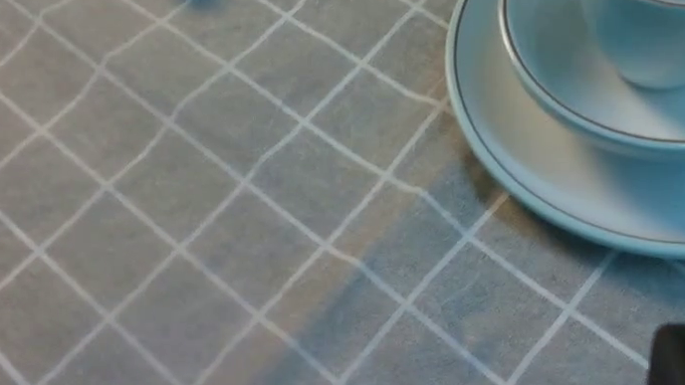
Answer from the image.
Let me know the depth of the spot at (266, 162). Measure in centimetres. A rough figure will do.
40
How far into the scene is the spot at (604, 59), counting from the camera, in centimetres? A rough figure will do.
37
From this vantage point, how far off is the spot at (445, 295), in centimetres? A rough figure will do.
35
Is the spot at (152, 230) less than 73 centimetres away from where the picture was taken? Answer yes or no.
Yes.
